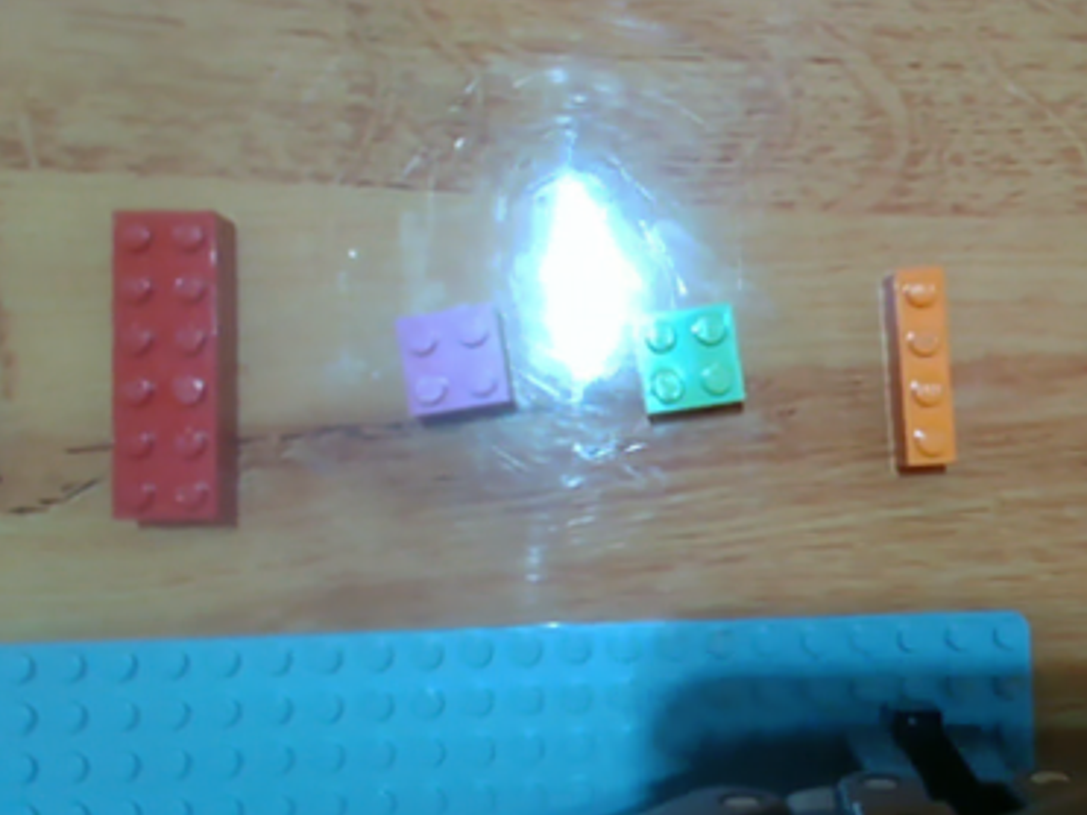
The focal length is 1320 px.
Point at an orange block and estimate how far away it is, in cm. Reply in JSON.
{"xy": [912, 288], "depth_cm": 21.7}
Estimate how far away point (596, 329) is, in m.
0.220
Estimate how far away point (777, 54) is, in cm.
22.2
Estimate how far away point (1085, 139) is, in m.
0.225
